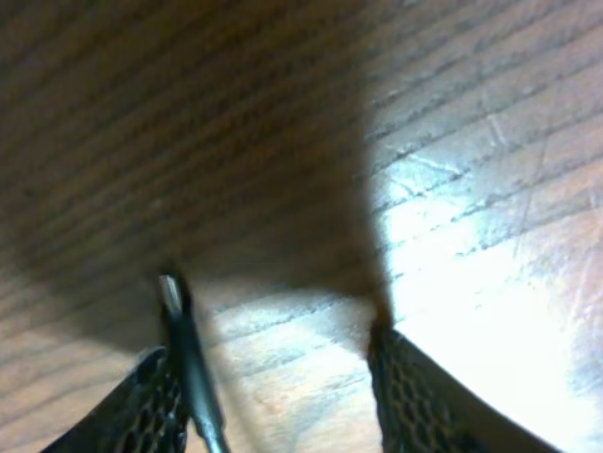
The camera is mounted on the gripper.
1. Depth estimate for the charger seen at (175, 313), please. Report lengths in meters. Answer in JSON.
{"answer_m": 0.086}
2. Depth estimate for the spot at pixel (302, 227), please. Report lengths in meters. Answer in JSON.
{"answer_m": 0.077}
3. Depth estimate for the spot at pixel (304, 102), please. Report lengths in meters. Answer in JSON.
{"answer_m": 0.065}
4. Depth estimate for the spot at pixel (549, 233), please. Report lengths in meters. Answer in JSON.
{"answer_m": 0.083}
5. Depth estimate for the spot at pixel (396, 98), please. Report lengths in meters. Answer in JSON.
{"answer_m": 0.066}
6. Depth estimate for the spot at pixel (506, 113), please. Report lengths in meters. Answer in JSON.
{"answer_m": 0.069}
